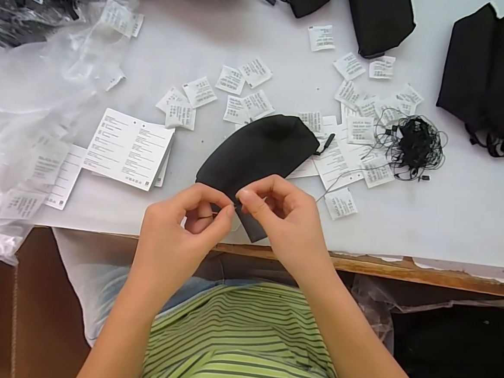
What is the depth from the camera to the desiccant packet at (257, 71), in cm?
42.0
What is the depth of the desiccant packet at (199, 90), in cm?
40.8
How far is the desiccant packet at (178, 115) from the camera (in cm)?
39.8
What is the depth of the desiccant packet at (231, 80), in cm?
41.5
